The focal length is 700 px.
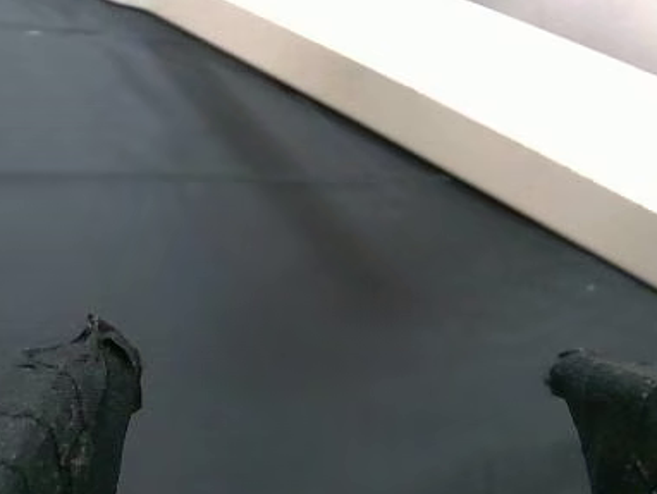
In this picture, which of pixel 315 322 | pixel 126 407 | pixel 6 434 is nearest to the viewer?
pixel 6 434

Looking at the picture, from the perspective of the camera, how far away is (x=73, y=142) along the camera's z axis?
339mm

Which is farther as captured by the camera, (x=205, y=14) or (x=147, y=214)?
(x=205, y=14)

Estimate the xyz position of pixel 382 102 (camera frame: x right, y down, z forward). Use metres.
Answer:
(0.034, -0.091, 0.444)

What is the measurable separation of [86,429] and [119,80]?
38.0 centimetres

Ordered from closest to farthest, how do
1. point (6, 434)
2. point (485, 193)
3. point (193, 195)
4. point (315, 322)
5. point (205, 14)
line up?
point (6, 434)
point (315, 322)
point (193, 195)
point (485, 193)
point (205, 14)

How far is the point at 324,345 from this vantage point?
0.830 feet

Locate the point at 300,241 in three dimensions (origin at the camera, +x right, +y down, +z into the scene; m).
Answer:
(-0.013, -0.002, 0.313)

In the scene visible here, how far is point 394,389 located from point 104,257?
12.2cm

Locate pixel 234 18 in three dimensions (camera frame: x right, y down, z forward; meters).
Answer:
(-0.070, -0.168, 0.510)

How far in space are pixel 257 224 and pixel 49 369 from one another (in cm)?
23.7

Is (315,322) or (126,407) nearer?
(126,407)

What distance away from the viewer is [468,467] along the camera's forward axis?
21.8 centimetres

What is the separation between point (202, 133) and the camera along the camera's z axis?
386mm

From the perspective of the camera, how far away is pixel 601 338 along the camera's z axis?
1.005ft

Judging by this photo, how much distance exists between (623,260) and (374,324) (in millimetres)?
163

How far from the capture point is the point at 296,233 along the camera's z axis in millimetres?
318

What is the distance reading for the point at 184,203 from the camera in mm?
315

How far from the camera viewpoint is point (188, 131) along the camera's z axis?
1.259 ft

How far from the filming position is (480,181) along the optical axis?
40.9 cm

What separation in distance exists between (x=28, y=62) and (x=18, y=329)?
0.813ft

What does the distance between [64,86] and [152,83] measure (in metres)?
0.057

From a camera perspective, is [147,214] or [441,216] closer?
[147,214]
